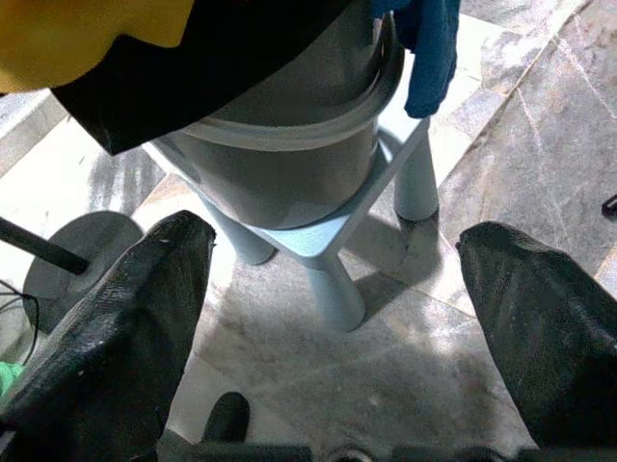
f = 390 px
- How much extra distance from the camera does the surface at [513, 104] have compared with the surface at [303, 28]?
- roughly 0.604 m
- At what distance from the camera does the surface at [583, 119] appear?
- roughly 0.762 m
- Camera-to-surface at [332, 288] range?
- roughly 0.566 m
